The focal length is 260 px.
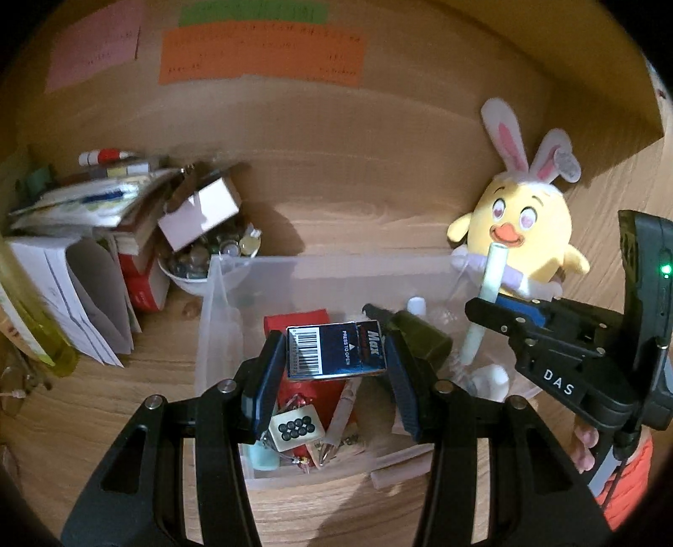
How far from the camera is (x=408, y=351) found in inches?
4.00

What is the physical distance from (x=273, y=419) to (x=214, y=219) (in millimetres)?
164

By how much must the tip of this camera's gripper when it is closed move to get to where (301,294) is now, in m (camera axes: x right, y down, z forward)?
(-0.030, -0.015, 0.098)

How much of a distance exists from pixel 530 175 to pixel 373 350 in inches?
12.82

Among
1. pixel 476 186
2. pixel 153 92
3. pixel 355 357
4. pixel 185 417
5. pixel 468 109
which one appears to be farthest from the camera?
pixel 476 186

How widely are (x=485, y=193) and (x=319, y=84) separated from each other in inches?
10.29

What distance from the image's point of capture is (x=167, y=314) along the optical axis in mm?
223

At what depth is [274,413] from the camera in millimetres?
160

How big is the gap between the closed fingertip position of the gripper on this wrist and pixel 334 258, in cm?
9.3

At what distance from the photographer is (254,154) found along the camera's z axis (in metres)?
0.243

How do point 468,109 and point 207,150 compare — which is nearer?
point 207,150

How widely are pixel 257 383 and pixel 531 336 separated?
14.1 cm

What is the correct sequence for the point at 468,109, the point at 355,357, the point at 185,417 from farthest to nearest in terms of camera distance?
the point at 468,109 → the point at 355,357 → the point at 185,417

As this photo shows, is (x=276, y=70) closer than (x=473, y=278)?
Yes

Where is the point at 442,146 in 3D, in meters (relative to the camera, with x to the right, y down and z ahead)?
(0.136, -0.161, 0.284)

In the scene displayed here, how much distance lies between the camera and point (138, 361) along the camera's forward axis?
17.6 cm

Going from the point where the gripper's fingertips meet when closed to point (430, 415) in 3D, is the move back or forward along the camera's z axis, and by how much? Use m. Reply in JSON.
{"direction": "back", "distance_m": 0.062}

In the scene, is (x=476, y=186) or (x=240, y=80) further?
(x=476, y=186)

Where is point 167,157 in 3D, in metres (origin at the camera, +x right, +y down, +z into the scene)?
(-0.179, -0.121, 0.212)

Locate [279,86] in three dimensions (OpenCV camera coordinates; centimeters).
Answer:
(-5.6, -18.2, 20.2)

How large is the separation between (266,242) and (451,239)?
0.268 metres

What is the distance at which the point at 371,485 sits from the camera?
14.1 centimetres

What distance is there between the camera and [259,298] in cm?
21.9

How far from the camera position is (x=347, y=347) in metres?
0.120

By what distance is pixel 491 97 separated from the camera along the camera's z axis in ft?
0.787

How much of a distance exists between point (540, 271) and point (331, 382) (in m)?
0.271

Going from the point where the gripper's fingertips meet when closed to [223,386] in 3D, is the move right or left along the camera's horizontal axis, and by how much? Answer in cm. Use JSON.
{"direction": "left", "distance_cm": 3.8}
